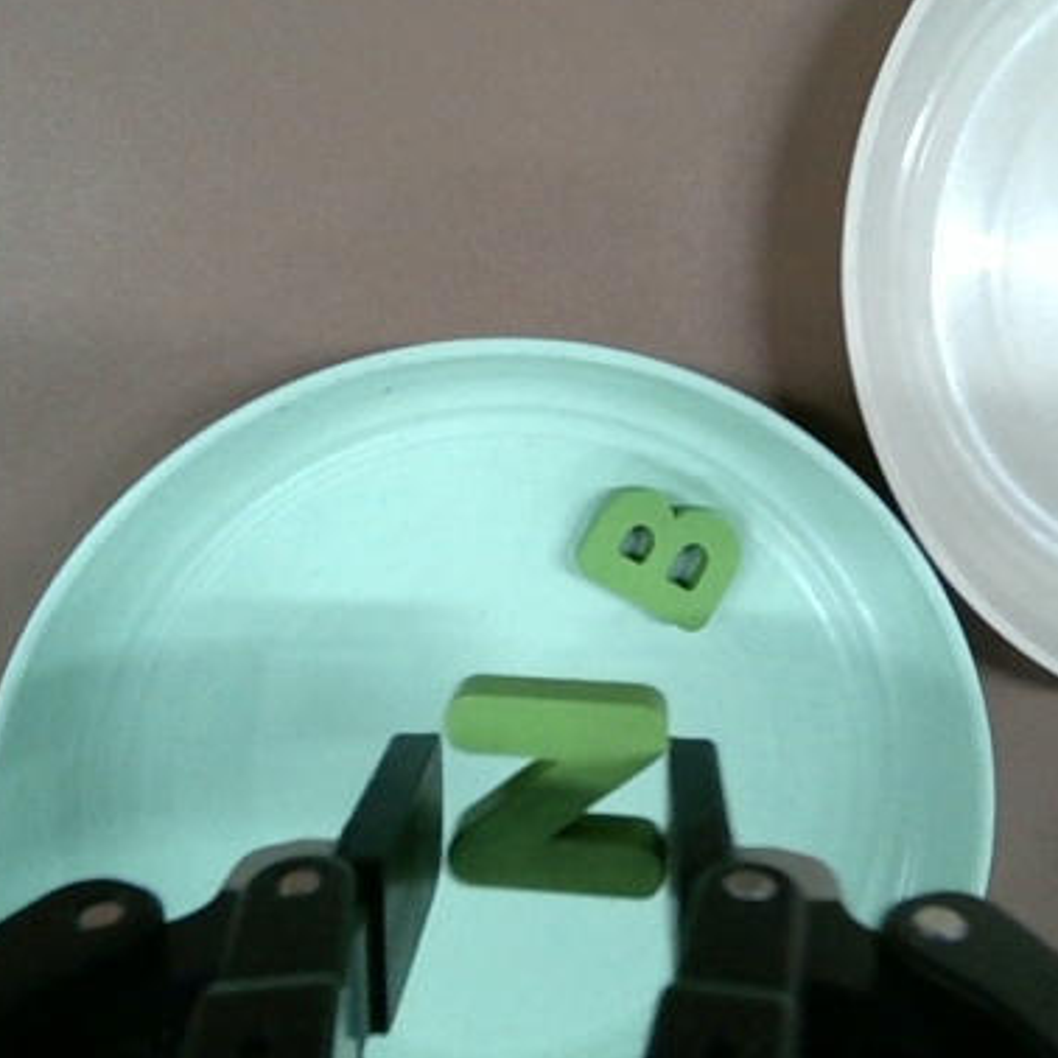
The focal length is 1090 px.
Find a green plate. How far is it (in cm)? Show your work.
Position in the image: (359, 541)
Opposite edges: (24, 635), (959, 627)
Apparent size = √((959 - 24)² + (635 - 627)²) = 935 px
Real size ≈ 17.5 cm
Distance from the camera = focal length × real size / apparent size = 1090 × 17.5 / 935 = 20.4 cm
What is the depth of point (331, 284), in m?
0.222
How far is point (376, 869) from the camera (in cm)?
12.4
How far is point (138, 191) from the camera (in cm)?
21.6
